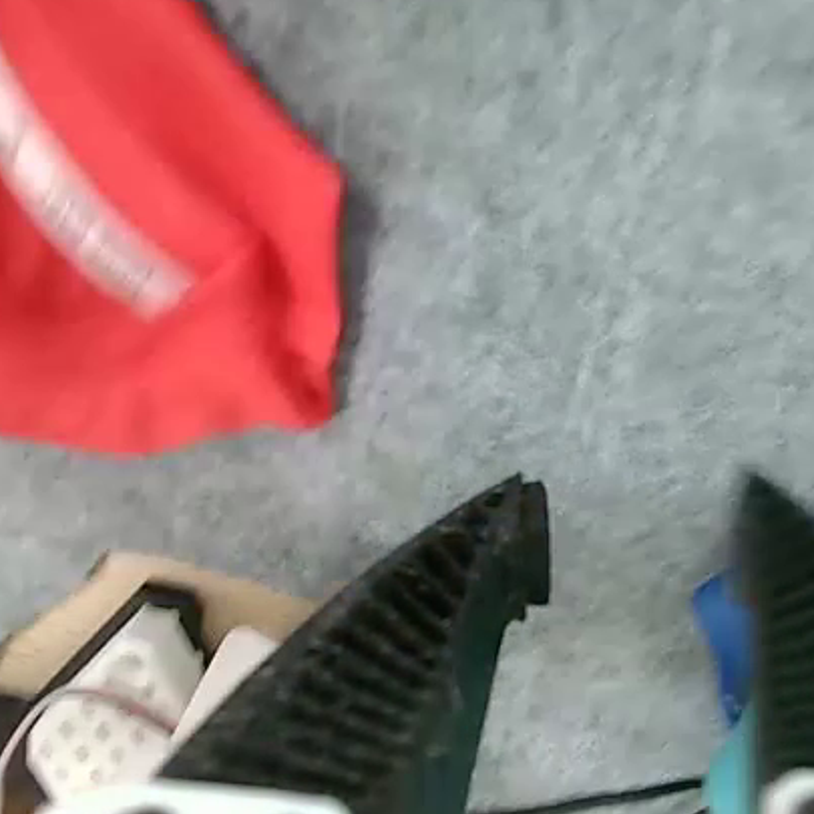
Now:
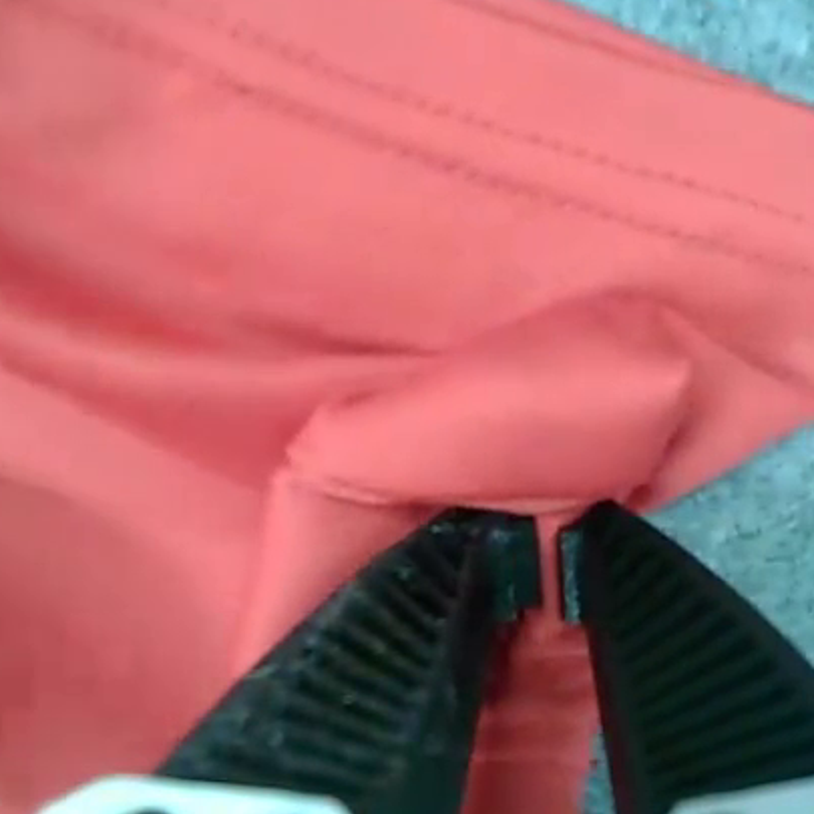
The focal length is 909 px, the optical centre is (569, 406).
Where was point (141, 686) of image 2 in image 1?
out of view
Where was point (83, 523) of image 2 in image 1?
out of view
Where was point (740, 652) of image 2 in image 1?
on the gripper
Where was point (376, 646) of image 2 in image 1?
on the gripper
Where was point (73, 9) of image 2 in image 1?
out of view
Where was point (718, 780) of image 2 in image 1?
on the gripper
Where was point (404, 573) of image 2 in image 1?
on the gripper
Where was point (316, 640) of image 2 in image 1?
on the gripper
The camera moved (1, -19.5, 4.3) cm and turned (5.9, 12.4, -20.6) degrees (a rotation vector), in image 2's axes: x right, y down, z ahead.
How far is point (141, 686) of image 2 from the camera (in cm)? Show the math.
Match in image 1: out of view, so can't triangulate
Depth ~ 13.0 cm
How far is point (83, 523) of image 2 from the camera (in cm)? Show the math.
Match in image 1: out of view, so can't triangulate
Depth ~ 12.3 cm
